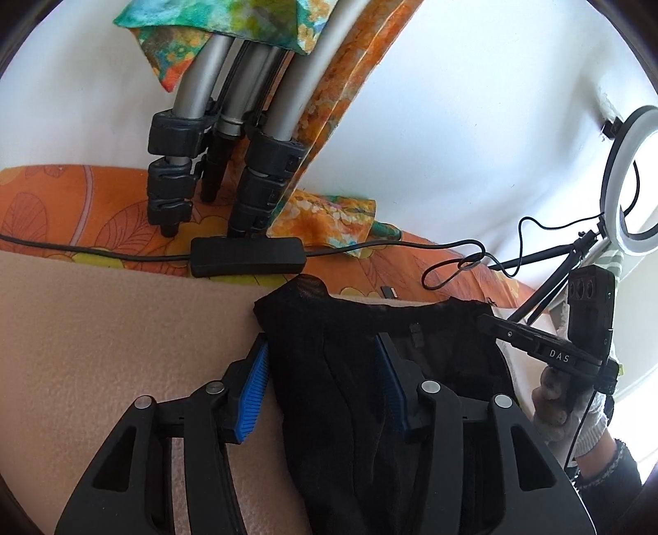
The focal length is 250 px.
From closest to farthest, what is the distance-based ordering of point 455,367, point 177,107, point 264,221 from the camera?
point 177,107 → point 264,221 → point 455,367

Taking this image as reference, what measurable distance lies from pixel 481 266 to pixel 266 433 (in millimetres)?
366

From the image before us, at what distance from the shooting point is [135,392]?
75 mm

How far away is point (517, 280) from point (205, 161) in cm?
56.9

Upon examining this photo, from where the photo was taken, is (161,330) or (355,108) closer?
(161,330)

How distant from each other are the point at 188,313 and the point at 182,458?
69 mm

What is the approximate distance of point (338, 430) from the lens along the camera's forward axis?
0.291 feet

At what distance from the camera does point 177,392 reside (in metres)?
0.085

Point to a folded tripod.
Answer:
[214,136]

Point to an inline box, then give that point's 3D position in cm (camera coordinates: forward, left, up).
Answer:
(246, 257), at (13.3, 4.3, 0.7)

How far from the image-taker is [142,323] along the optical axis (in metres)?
0.093

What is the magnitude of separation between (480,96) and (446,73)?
0.037m

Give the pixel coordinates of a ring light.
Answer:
(629, 181)

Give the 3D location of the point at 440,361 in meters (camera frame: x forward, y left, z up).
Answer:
(0.167, -0.086, -0.068)

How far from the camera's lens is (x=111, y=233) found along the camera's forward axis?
10.9 centimetres

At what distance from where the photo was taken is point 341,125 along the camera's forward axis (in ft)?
0.531

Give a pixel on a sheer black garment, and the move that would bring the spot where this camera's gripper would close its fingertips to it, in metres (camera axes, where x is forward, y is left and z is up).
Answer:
(345,370), offset (-0.019, -0.009, -0.012)

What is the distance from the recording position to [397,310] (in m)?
0.173

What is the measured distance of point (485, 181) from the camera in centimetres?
21.4

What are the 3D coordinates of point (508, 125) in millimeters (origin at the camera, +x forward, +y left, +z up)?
(158, -169, 134)

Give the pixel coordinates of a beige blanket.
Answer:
(103,350)

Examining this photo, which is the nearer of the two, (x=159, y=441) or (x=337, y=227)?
(x=159, y=441)
